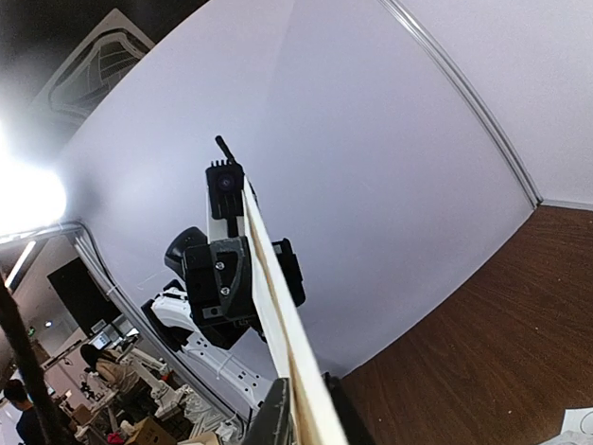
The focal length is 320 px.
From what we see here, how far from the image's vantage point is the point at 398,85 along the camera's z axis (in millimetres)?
685

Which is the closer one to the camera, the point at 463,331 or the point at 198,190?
the point at 463,331

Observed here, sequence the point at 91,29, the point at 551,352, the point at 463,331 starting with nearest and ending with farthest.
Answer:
1. the point at 551,352
2. the point at 463,331
3. the point at 91,29

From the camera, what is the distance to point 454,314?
23.70 inches

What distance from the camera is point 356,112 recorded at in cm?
69.2

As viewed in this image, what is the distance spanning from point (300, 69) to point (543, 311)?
69.9 cm

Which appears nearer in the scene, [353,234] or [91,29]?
[353,234]

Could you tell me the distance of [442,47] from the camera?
655 millimetres

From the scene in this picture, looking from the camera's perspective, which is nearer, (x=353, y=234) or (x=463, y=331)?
(x=463, y=331)

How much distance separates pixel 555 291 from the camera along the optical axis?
1.378 ft

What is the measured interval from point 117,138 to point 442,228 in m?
0.826

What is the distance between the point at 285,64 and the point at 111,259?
2.121 feet

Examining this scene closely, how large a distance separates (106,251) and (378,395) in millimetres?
726

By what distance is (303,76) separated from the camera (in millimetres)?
685

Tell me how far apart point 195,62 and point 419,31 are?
1.823 ft

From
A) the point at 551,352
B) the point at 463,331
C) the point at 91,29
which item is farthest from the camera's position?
the point at 91,29

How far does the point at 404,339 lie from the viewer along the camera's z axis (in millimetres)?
667

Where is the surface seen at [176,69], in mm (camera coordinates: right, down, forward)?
(-293, -370, 683)

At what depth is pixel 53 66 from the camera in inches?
59.17

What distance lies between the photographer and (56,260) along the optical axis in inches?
133.74

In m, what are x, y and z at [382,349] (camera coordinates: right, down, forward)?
(0.200, 0.296, 0.691)

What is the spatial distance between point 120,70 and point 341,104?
2113 mm

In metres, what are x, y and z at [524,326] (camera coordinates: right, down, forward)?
(0.382, 0.175, 0.425)
